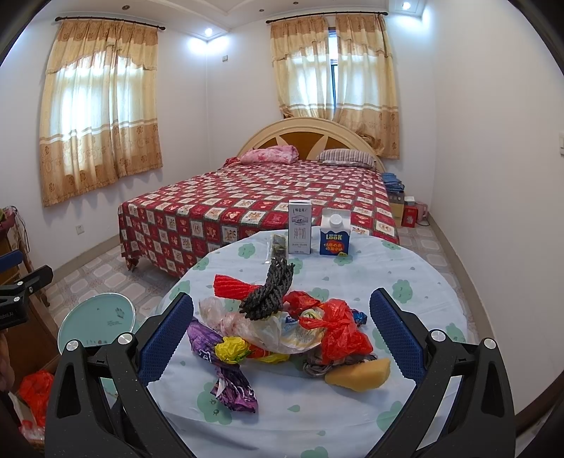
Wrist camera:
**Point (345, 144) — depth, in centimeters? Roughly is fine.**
236 cm.

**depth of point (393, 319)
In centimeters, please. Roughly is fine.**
8 cm.

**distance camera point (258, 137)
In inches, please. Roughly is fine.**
109 in.

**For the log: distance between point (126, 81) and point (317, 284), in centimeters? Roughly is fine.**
271 cm.

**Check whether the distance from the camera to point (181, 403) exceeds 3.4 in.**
Yes.

